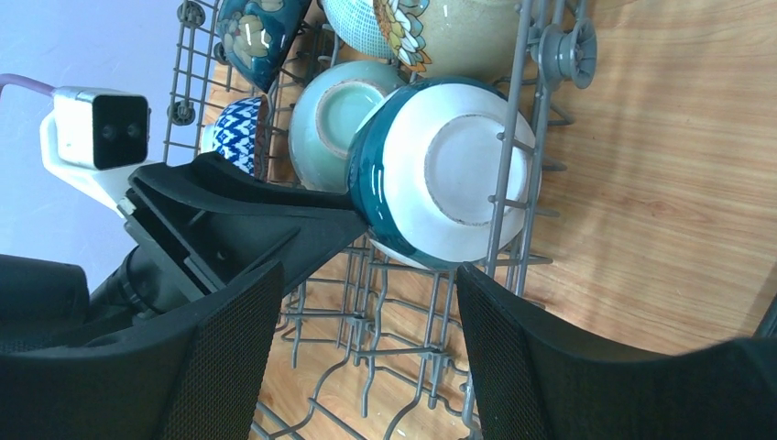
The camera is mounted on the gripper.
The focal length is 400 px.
Estimate how far the flowered bowl @ x=257, y=27 sits to the left or right of the gripper tips. Report lengths in cm. Number only. Positive means right.
=> -10.7
For the teal white-lined bowl @ x=427, y=146, what's the left/right correction for the gripper? Report lengths in cm. Number only. Positive means right.
=> +2.6
Would the teal white-lined bowl @ x=427, y=146 remain out ahead of the end effector after it moves 15 centimetres forward? (Y/N)
=> N
